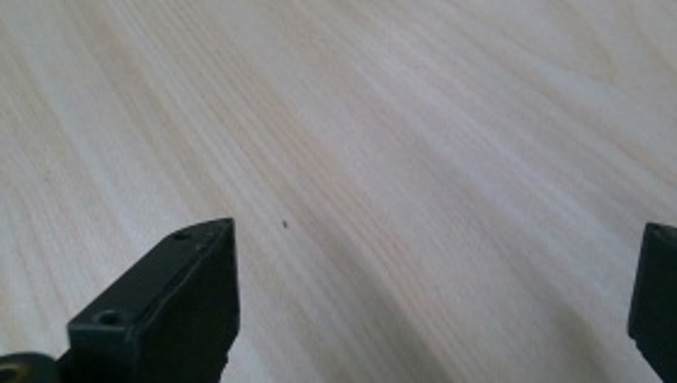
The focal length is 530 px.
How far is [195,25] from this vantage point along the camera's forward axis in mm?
177

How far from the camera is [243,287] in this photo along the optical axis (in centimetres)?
13.7

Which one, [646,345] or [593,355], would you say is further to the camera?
[593,355]

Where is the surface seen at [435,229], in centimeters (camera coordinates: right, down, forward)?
(2.5, 1.0, 13.2)

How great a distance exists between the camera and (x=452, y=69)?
150mm

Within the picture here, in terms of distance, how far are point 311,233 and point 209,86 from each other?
0.197ft

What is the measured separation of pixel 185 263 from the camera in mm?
81

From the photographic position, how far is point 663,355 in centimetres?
8.2

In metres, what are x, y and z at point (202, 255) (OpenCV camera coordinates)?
(-0.021, 0.010, 0.084)

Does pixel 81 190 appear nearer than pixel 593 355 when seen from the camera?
No

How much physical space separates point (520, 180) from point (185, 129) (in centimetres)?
9.7

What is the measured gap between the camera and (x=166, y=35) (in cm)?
17.7

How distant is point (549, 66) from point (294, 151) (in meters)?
0.075

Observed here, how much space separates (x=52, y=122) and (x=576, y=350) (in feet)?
0.539

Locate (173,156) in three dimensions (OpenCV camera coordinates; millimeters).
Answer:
(-48, -10, 158)

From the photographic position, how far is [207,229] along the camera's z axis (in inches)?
3.67

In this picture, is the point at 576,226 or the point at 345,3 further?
the point at 345,3

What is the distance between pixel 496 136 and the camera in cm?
13.9

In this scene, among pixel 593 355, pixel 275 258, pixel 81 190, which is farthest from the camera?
pixel 81 190

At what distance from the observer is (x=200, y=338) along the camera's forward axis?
0.082 meters

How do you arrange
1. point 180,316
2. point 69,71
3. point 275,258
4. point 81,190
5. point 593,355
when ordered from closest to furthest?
point 180,316
point 593,355
point 275,258
point 81,190
point 69,71

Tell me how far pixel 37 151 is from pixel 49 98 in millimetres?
19

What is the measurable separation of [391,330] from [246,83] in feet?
0.283
